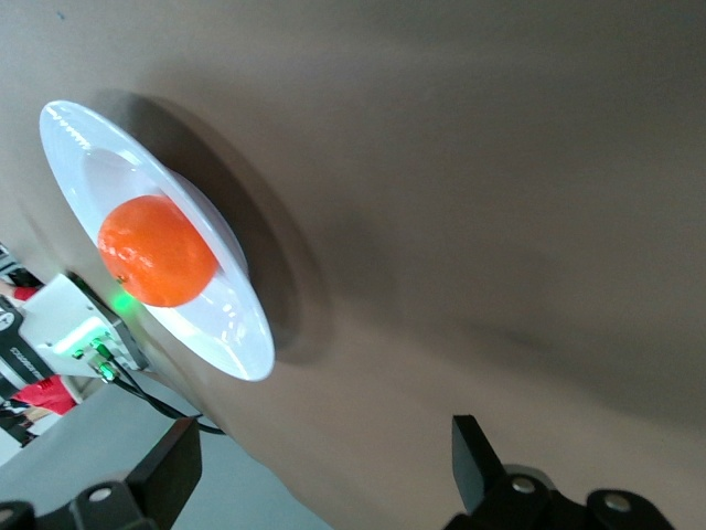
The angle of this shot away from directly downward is 55 degrees.
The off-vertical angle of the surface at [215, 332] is 71 degrees.
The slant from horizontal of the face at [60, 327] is 80 degrees.
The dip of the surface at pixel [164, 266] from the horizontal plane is 56 degrees.
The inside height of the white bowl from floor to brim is 2 cm.
